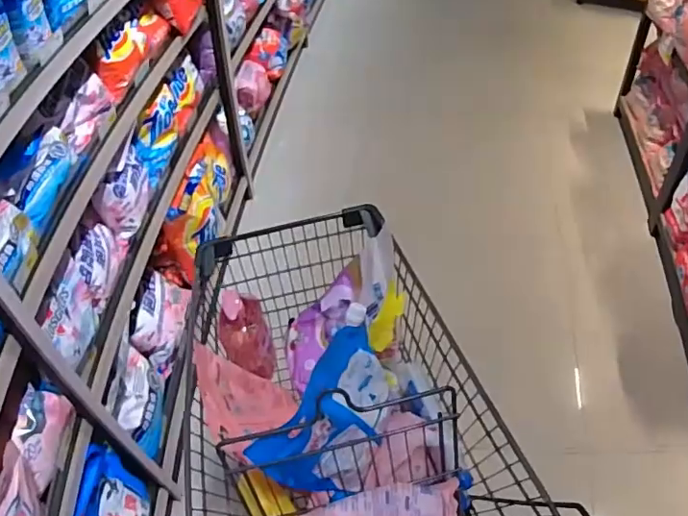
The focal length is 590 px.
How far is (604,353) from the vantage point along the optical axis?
69.40 inches

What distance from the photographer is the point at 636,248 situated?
81.80 inches

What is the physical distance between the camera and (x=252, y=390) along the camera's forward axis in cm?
105.6

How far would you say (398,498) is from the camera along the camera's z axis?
0.774 meters

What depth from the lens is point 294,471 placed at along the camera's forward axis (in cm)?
77.8
